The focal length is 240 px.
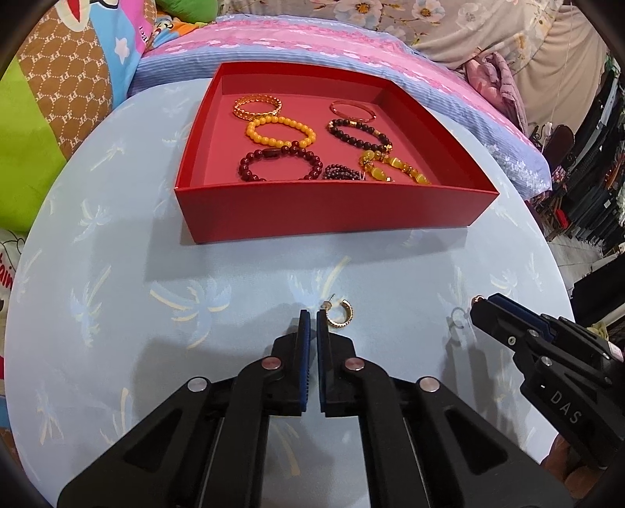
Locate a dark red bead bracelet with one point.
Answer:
[280, 163]

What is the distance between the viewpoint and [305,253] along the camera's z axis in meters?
0.155

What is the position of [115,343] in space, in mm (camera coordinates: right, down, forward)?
(-117, 53, 99)

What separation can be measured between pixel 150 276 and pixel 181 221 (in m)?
0.045

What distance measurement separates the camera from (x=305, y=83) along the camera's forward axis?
26.4 centimetres

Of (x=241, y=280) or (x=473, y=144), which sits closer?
(x=241, y=280)

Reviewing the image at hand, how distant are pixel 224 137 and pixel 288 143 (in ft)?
0.211

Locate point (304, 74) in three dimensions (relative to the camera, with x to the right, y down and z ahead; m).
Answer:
(-0.011, -0.236, 0.252)

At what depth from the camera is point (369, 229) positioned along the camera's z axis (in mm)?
168

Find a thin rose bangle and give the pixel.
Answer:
(352, 110)

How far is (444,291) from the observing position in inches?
6.30

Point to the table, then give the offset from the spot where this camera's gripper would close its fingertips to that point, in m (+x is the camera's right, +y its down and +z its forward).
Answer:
(117, 312), offset (-0.120, 0.001, -0.022)

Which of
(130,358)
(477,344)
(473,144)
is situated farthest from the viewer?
(473,144)

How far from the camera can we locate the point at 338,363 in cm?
8.1

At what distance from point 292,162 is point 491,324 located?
0.639ft

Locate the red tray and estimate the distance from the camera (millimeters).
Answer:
[332,213], 142 millimeters

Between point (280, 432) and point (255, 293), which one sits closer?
point (280, 432)

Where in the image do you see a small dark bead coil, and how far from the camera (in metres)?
[342, 171], 0.191 metres

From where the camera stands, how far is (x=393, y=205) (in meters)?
0.146

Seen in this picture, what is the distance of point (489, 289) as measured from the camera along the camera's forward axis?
0.169 meters

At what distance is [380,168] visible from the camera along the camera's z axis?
21.6 cm

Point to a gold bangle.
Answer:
[257,106]

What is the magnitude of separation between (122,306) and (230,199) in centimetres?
9.7
